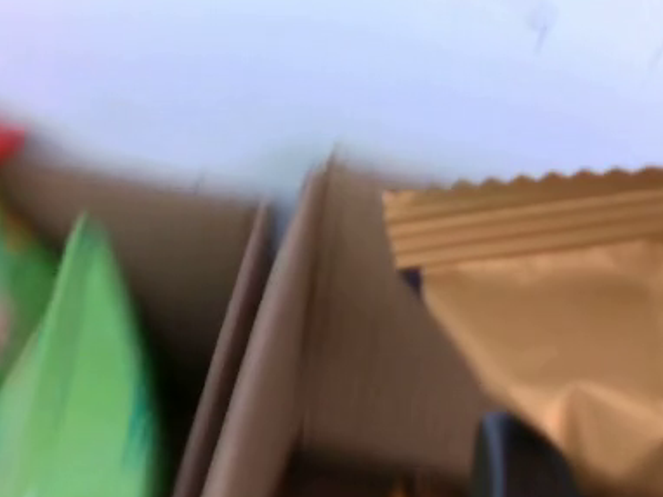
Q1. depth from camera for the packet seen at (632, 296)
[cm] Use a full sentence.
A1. Looking through the camera, the packet seen at (632, 296) is about 12.3 centimetres away.

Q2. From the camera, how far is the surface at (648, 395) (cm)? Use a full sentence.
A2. The depth of the surface at (648, 395) is 12.4 centimetres.

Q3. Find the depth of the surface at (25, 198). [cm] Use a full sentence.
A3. From the lens, the surface at (25, 198) is about 39.0 centimetres away.

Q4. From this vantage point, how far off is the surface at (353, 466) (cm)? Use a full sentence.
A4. The surface at (353, 466) lies at roughly 46.1 centimetres from the camera.

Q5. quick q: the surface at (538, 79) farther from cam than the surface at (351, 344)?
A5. no

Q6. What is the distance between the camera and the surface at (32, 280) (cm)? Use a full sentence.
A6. The surface at (32, 280) lies at roughly 35.9 centimetres from the camera.

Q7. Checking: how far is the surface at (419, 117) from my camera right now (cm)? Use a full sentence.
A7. The scene depth at the surface at (419, 117) is 37.1 centimetres.

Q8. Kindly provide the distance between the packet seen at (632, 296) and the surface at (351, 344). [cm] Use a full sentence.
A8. Between the packet seen at (632, 296) and the surface at (351, 344), the distance is 29.3 centimetres.

